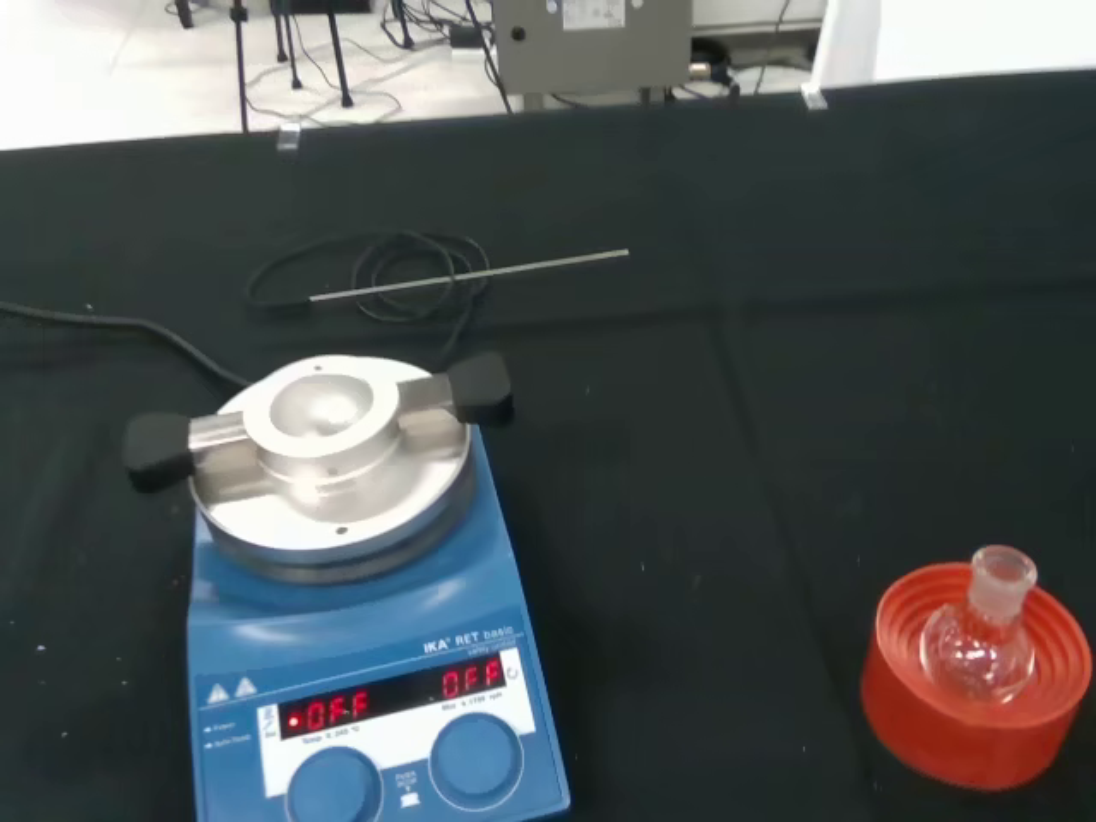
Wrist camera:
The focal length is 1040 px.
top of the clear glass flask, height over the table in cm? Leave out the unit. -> 10.0
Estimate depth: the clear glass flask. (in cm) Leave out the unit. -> 47.9
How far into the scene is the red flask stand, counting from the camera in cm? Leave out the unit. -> 47.0
